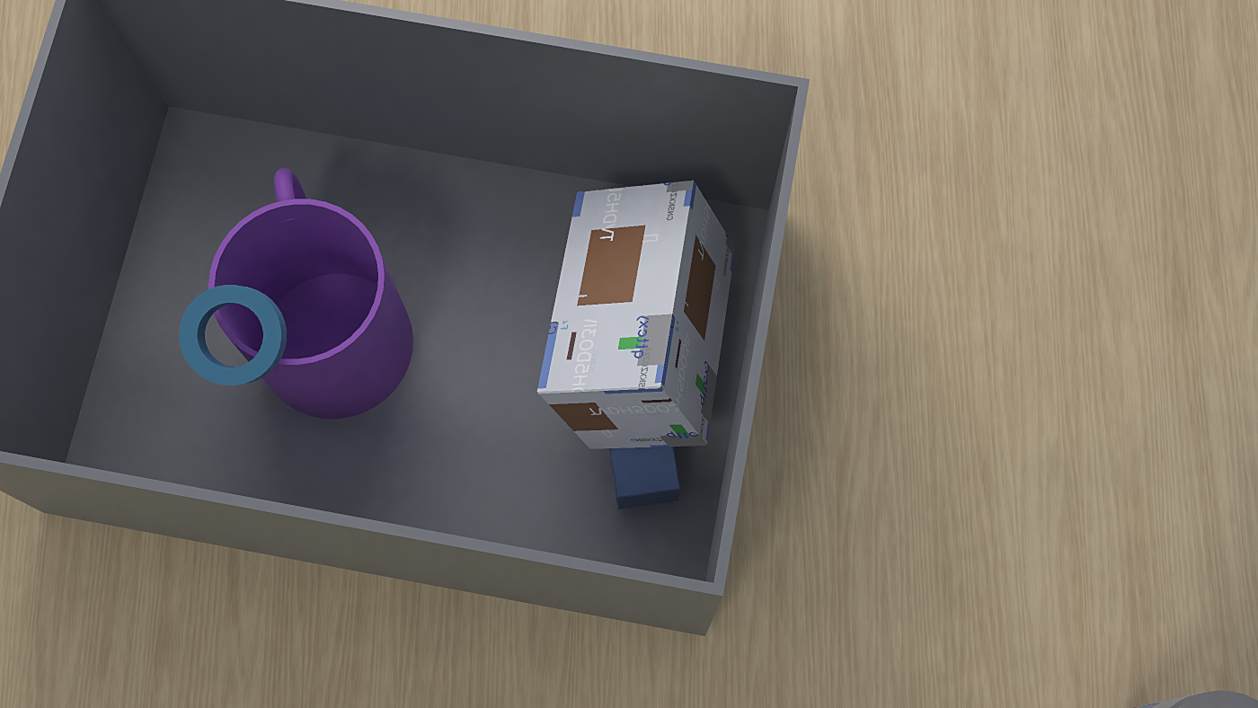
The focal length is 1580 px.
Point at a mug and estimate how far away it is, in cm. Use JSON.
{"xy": [316, 303], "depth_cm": 92.2}
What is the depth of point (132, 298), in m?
0.926
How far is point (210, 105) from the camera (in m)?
0.947
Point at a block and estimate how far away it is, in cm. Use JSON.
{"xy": [644, 475], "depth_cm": 86.2}
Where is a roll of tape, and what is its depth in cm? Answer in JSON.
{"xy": [198, 324], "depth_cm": 77.5}
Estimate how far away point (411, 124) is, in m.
0.918
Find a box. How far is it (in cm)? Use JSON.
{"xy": [639, 317], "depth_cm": 81.3}
